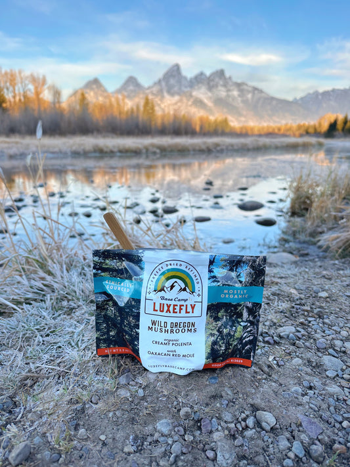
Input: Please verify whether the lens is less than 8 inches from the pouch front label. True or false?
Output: false
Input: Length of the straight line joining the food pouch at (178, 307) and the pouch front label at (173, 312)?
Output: About 0.3 inches, straight-line.
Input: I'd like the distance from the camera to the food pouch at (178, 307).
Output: Somewhere near 17.9 inches.
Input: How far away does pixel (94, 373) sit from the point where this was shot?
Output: Estimated at 19.1 inches.
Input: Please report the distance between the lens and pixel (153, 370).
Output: About 18.6 inches from the camera.
